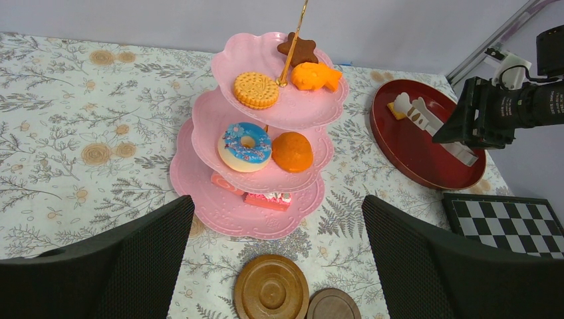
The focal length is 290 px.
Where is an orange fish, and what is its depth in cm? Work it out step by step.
Position in the image: (314, 76)
Opposite edges: (291, 75), (340, 77)
Span in the image = sqrt((340 - 291)^2 + (77 - 75)^2) = 49 px
Actual span: about 6.0 cm
Distance = focal length * actual span / span in the image = 290 * 6.0 / 49 = 35.5 cm
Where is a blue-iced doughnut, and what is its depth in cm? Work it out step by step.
Position in the image: (245, 143)
Opposite edges: (217, 147), (271, 147)
Span in the image = 271 - 217 = 54 px
Actual span: about 6.7 cm
Distance = focal length * actual span / span in the image = 290 * 6.7 / 54 = 36.0 cm
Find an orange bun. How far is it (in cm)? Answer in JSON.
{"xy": [292, 153], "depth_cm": 38.3}
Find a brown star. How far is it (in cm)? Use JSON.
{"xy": [304, 56], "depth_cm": 34.0}
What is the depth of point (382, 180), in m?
0.573
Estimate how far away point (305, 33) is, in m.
0.616
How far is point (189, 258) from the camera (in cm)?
40.2
